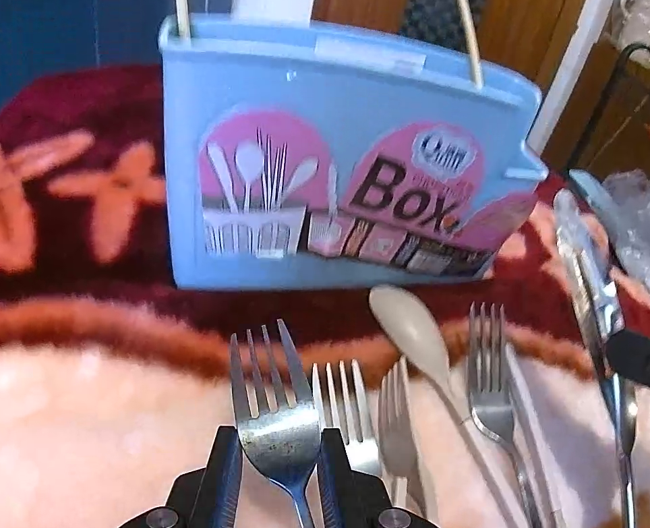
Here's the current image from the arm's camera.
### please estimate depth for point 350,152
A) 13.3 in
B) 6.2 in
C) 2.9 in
B) 6.2 in

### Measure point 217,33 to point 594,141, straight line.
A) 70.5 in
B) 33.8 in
B) 33.8 in

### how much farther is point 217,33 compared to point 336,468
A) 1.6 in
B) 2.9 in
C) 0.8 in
B) 2.9 in

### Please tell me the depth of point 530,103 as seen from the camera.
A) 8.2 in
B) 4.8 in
A) 8.2 in

